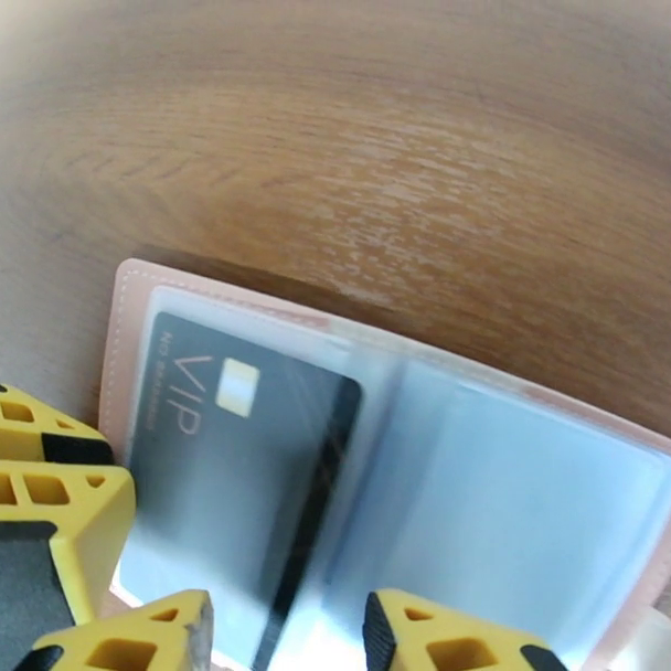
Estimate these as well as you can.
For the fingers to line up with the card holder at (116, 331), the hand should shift 5.5 centimeters left.
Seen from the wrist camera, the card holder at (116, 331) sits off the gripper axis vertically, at 3.7 centimeters up.
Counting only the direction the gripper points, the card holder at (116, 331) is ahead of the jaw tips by 5.7 centimeters.
